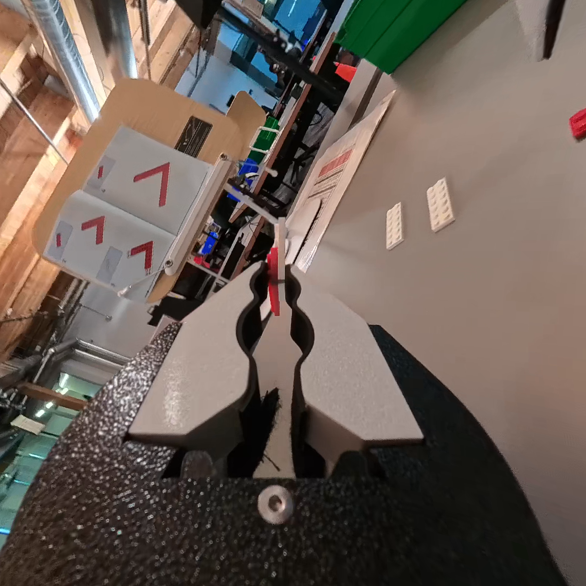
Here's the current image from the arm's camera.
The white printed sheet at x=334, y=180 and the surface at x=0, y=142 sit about 484.8 cm from each other.
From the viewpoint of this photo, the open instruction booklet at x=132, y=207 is 45.5 cm away.
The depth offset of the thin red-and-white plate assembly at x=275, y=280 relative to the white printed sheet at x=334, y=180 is -34.5 cm.
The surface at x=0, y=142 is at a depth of 334.6 cm.
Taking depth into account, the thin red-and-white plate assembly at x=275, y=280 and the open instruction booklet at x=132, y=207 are 42.0 cm apart.
